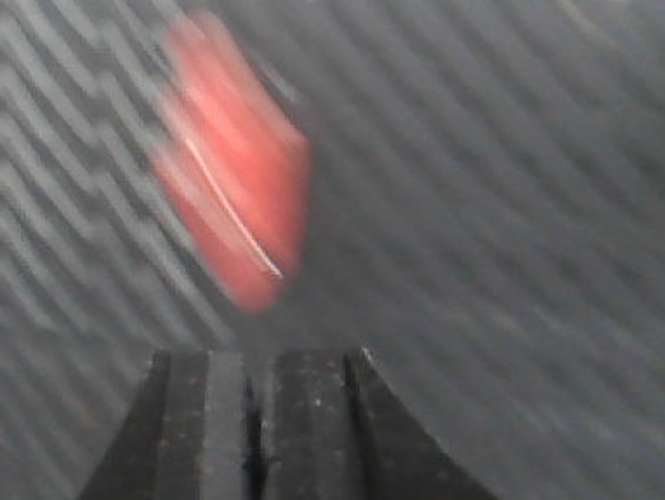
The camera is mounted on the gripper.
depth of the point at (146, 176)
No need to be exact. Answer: 28 cm
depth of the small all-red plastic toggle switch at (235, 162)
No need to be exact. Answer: 27 cm
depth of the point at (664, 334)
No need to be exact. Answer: 28 cm
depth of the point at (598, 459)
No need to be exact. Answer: 29 cm
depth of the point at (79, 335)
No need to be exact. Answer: 30 cm
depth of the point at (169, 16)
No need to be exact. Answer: 27 cm
